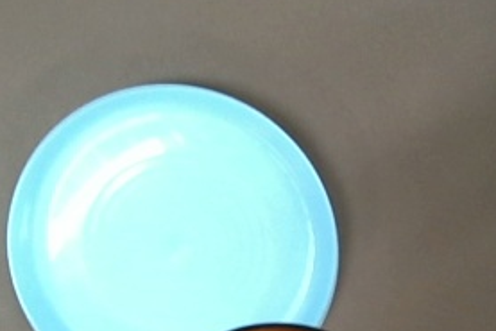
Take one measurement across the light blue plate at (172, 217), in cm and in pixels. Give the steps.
Actual size ~ 18.2 cm
Edge pixels: (28, 320), (302, 153)
Size in the image = sqrt((302 - 28)**2 + (320 - 153)**2) = 321 px
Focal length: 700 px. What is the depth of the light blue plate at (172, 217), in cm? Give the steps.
Distance from the camera = focal length * actual size / size in the image = 700 * 18.2 / 321 = 39.7 cm
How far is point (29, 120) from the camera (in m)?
0.386
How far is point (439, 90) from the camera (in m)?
0.393
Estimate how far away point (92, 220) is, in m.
0.396
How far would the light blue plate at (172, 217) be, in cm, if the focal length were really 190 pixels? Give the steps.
Distance from the camera = focal length * actual size / size in the image = 190 * 18.2 / 321 = 10.8 cm
